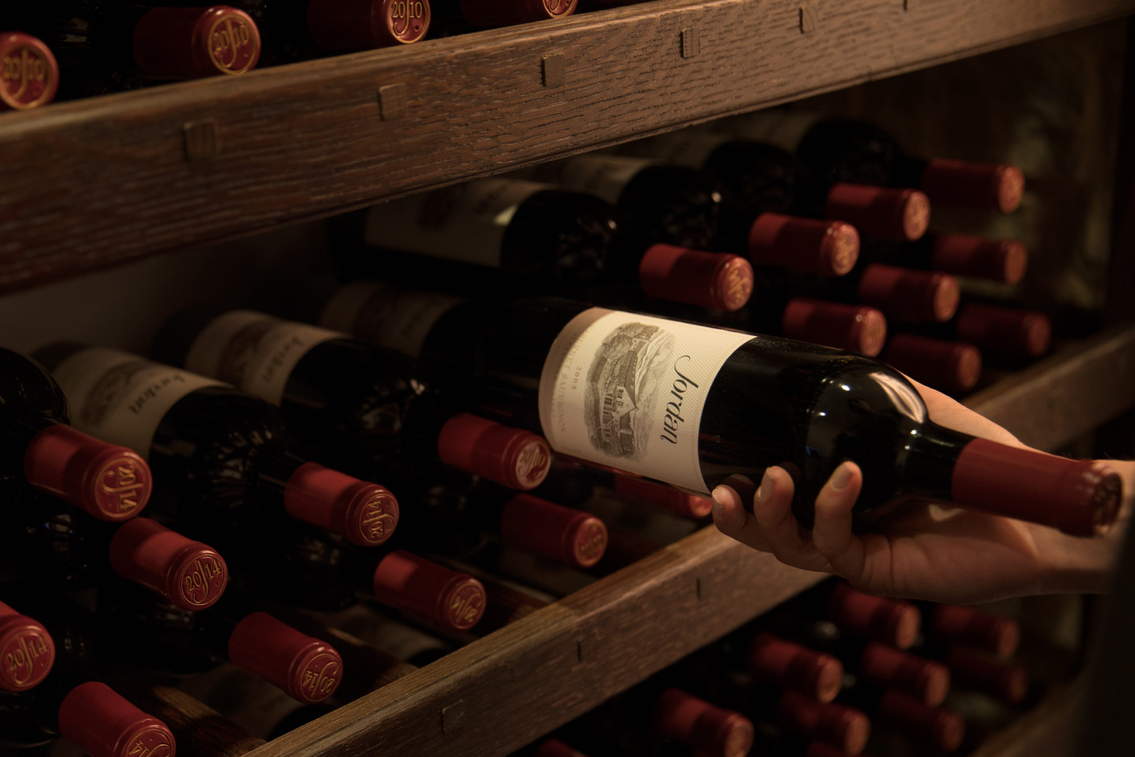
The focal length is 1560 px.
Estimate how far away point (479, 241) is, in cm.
90.6
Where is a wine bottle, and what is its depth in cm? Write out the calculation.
Position in the image: (748, 408)
Edges: (476, 351), (1117, 500)
Size in pixels = √((1117 - 476)² + (500 - 351)²) = 658 px
Real size ≈ 29.6 cm
Distance = focal length · real size / size in pixels = 1560 · 29.6 / 658 = 70.2 cm
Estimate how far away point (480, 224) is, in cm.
90.7
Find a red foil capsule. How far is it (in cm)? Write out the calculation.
Position in the image: (1037, 487)
Edges: (953, 469), (1119, 506)
Size in pixels = √((1119 - 953)² + (506 - 469)²) = 170 px
Real size ≈ 6.8 cm
Distance = focal length · real size / size in pixels = 1560 · 6.8 / 170 = 62.4 cm
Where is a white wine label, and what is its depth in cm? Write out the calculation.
Position in the image: (633, 392)
Edges: (538, 392), (709, 392)
Size in pixels = 709 - 538 = 171 px
Real size ≈ 7.9 cm
Distance = focal length · real size / size in pixels = 1560 · 7.9 / 171 = 72.1 cm
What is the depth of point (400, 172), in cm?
65.8
